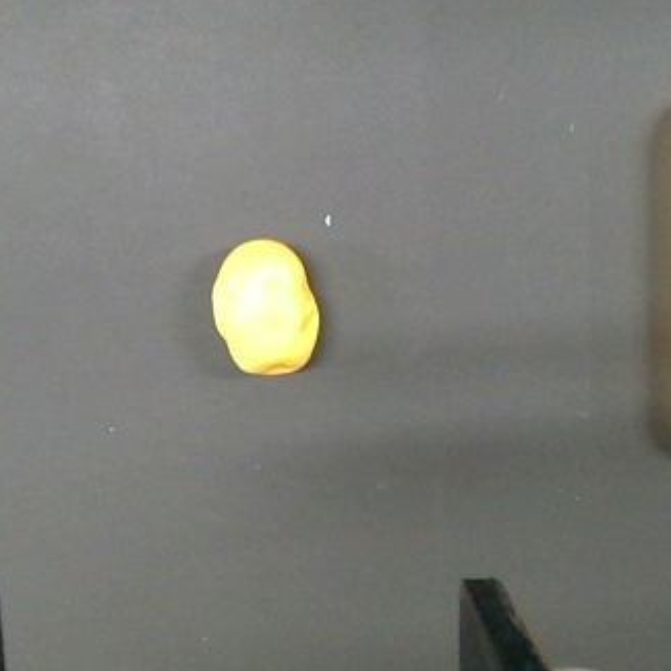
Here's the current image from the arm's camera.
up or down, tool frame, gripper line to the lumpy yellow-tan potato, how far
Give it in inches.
In the gripper's frame, the lumpy yellow-tan potato sits relative to its pointing line, up or down, at 1.7 inches up.
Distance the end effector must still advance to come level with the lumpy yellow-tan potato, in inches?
The gripper's remaining advance to be level with the lumpy yellow-tan potato is 14.3 inches.
